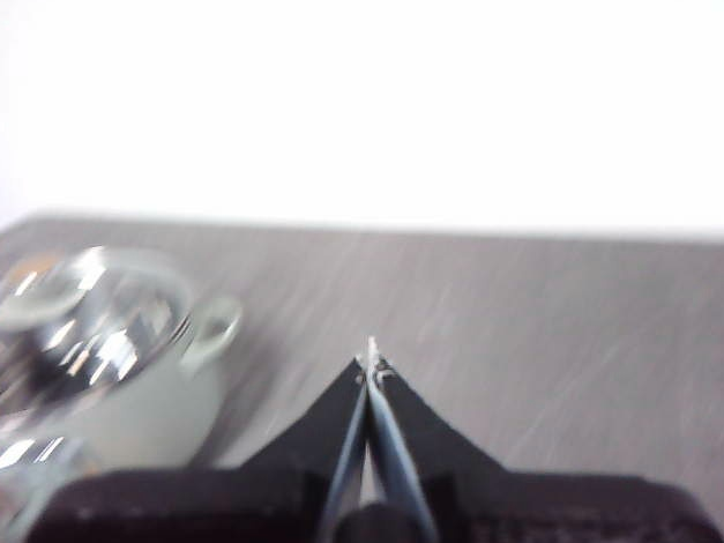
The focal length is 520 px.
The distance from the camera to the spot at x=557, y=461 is 18 inches.
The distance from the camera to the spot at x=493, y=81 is 28 inches.
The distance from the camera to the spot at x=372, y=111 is 31 inches.
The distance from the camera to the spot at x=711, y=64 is 25 inches.
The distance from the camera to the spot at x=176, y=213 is 38 inches.
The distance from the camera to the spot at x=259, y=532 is 2 inches.
